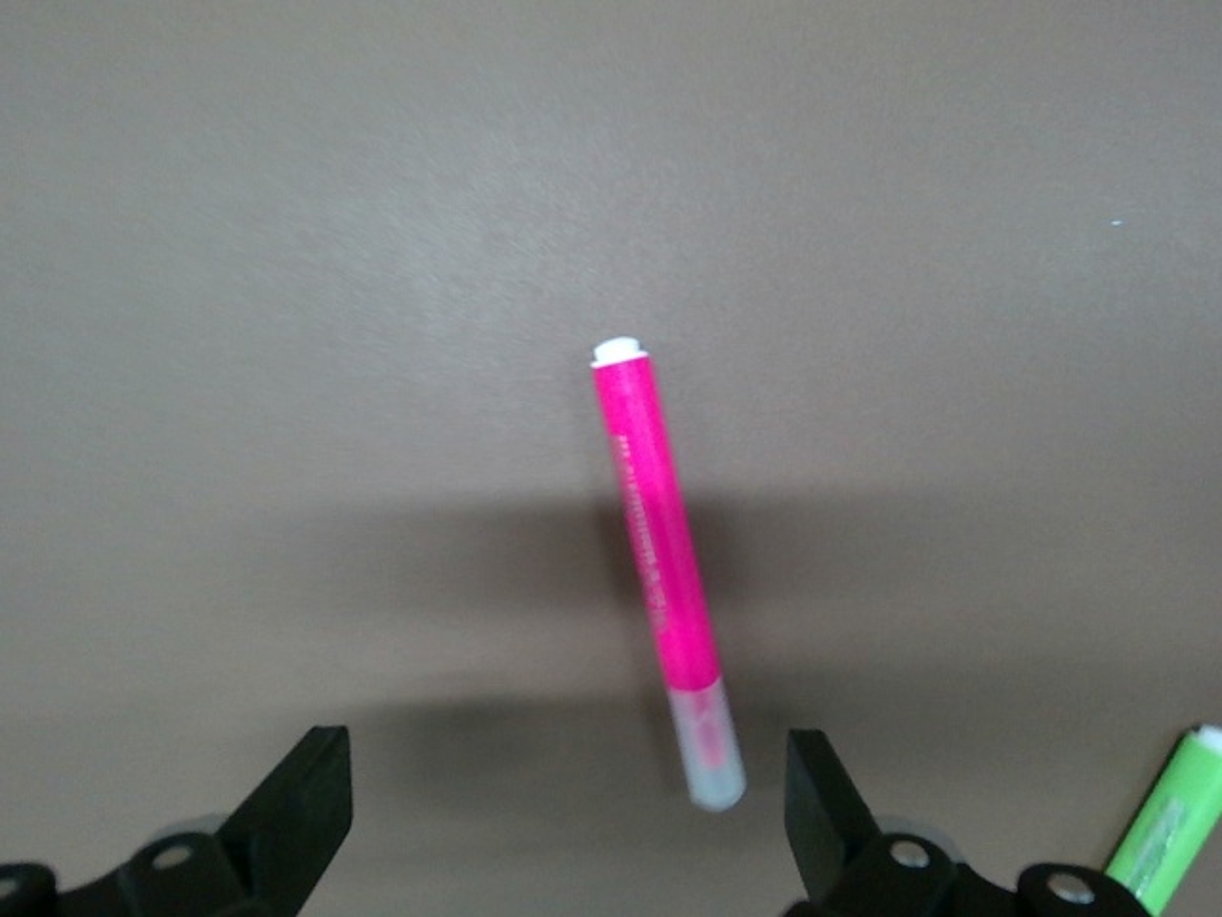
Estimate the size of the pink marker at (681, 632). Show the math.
Actual size ≈ 13.4 cm
Endpoints: (615, 338), (721, 808)
Apparent size = sqrt((721 - 615)^2 + (808 - 338)^2) = 482 px
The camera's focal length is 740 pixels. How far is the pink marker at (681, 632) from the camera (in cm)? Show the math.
Distance = focal length * actual size / apparent size = 740 * 13.4 / 482 = 20.6 cm
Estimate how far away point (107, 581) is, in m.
0.198
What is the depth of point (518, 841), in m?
0.212
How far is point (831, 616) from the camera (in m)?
0.212
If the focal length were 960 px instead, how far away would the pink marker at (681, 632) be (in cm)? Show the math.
Distance = focal length * actual size / apparent size = 960 * 13.4 / 482 = 26.7 cm
